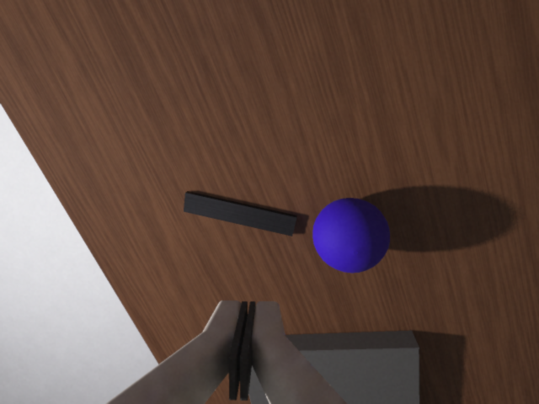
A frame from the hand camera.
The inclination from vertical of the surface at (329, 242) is 52°.
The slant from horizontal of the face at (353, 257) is 10°.
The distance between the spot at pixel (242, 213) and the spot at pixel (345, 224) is 9.1 cm.
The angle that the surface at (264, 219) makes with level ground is 0°.
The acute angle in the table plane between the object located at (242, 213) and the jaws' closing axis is 10°.
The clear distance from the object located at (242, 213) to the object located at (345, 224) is 1.9 cm.
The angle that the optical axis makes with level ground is 70°.
